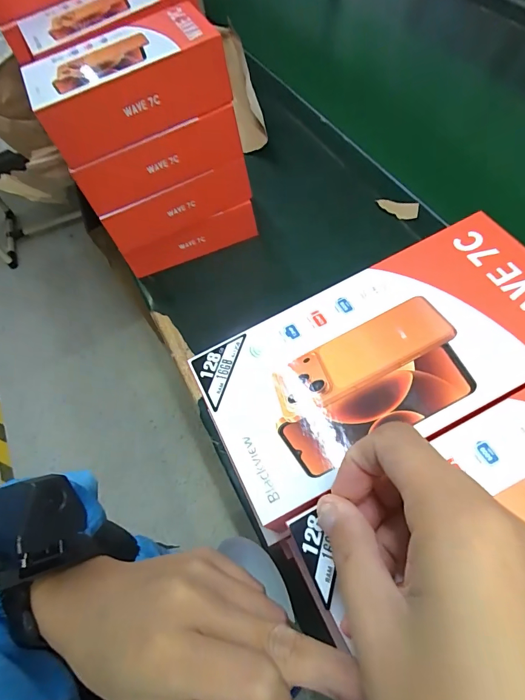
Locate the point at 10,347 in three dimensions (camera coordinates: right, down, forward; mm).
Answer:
(-1059, -4, 1600)

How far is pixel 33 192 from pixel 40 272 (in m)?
1.132

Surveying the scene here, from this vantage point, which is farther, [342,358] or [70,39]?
[70,39]

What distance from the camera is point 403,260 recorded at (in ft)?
0.684

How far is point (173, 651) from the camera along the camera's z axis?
0.121 m

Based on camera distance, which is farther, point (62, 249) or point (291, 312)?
point (62, 249)

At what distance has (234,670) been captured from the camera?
11.4cm

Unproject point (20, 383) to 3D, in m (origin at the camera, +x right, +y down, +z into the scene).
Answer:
(-0.965, 0.139, 1.510)

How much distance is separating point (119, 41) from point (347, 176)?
34.3 centimetres

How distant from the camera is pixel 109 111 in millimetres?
380

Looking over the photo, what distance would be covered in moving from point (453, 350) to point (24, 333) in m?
1.835

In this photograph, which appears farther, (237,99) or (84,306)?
(84,306)

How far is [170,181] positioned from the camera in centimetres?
44.8

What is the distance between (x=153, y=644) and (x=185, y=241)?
475mm

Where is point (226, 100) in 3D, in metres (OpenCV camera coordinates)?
(-0.037, -0.256, 0.413)

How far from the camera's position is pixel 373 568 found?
0.105m

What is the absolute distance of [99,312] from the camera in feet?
5.267

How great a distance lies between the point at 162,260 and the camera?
53.2 cm

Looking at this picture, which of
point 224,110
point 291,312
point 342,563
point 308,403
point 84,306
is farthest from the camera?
point 84,306

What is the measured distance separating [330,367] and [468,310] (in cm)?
7.1

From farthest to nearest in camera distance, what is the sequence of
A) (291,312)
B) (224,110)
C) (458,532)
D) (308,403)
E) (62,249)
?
(62,249), (224,110), (291,312), (308,403), (458,532)

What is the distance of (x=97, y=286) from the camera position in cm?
167.9

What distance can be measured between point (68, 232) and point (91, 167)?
1.729m
